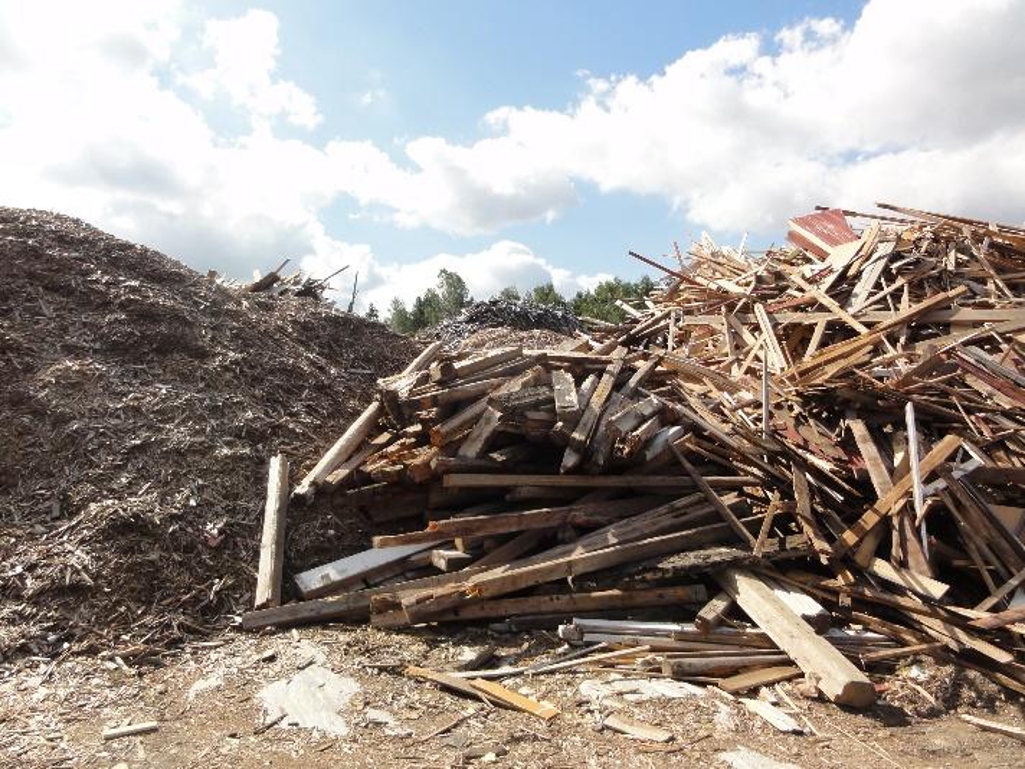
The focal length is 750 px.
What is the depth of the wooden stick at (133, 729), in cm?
396.8
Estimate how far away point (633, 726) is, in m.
4.086
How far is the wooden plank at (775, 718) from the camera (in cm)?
425.0
